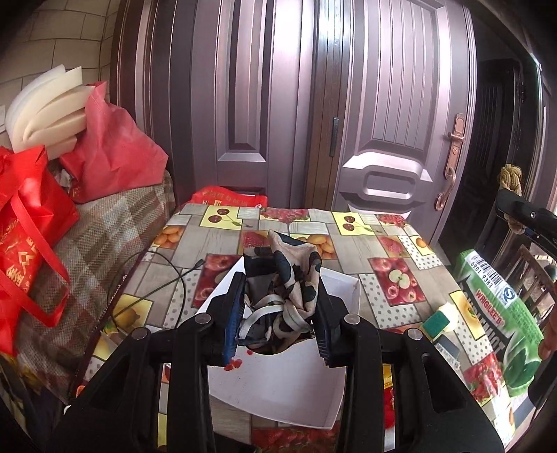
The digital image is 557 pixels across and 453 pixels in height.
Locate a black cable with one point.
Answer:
[167, 282]

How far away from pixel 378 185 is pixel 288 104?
21.51 inches

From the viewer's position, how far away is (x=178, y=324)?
0.33 meters

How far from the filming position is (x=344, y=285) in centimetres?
42.4

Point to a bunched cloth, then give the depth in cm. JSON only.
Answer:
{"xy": [288, 278], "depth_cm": 9.6}

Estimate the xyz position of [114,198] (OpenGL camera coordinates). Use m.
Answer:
(-0.432, 0.081, -0.449)

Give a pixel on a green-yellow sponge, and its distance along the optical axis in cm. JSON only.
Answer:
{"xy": [442, 317], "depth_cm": 31.2}

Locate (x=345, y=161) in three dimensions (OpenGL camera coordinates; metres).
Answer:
(0.301, 0.291, -0.870)

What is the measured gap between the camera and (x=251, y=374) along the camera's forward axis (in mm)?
271

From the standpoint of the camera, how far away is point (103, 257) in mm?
401

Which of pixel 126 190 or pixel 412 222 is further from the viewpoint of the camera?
pixel 412 222

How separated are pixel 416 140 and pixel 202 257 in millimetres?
998

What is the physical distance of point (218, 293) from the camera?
0.36 metres

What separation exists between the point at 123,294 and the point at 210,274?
0.21 metres

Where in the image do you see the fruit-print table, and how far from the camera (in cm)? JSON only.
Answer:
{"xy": [383, 240], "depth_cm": 60.3}

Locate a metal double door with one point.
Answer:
[350, 105]

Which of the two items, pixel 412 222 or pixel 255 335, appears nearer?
pixel 255 335

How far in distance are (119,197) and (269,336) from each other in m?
0.57

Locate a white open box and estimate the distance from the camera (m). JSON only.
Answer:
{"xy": [278, 387], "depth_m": 0.256}

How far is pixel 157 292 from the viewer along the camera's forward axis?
0.38 m

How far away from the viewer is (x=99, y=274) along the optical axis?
15.18 inches

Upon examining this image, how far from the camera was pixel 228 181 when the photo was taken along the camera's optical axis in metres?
0.94

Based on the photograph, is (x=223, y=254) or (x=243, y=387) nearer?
(x=243, y=387)
